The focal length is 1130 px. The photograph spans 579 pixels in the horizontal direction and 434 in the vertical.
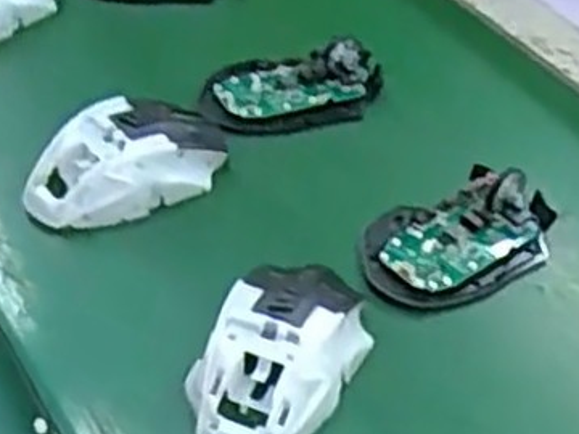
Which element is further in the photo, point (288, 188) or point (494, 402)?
point (288, 188)

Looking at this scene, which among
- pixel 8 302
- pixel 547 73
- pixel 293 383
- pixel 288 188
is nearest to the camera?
pixel 293 383

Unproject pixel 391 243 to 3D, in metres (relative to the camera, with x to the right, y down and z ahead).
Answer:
(0.054, 0.014, 0.594)

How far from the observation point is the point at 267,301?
1.712 ft

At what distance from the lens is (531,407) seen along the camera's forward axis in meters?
0.53

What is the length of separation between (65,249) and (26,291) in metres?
0.03

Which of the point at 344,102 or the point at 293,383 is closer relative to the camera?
the point at 293,383

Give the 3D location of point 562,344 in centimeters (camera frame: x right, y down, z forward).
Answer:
(13.7, 6.4, 55.8)

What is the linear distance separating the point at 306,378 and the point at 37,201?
19.3 cm

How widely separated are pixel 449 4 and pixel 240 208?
10.85 inches

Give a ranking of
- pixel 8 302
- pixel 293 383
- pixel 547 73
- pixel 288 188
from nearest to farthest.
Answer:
pixel 293 383, pixel 8 302, pixel 288 188, pixel 547 73

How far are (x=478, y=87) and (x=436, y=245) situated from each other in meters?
0.18

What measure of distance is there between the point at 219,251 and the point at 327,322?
11.5 cm

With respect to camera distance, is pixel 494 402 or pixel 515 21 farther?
pixel 515 21

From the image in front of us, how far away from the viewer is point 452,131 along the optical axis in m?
0.69

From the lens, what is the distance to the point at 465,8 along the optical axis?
811 mm

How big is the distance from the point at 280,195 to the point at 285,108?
0.07m

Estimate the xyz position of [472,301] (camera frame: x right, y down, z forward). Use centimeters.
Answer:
(9.4, 4.3, 57.3)

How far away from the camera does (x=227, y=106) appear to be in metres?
0.69

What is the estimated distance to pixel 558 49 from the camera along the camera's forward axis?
777 mm

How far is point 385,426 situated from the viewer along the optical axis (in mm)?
519

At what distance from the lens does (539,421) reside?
525mm

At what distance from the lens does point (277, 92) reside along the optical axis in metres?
0.70
